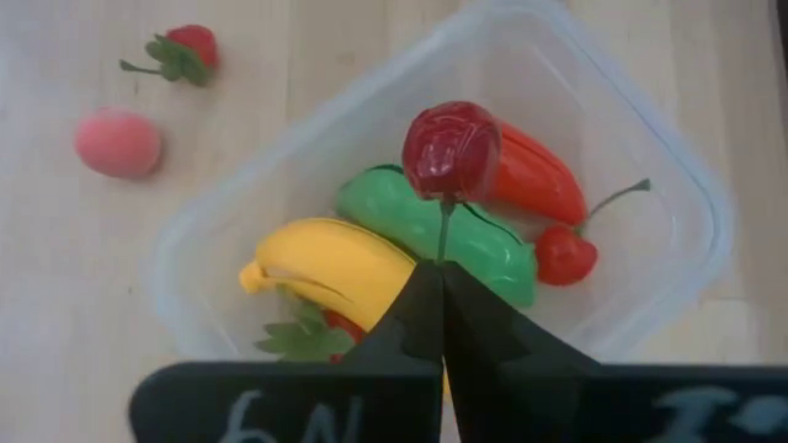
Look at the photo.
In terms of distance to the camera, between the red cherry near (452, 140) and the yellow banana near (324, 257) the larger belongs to the yellow banana.
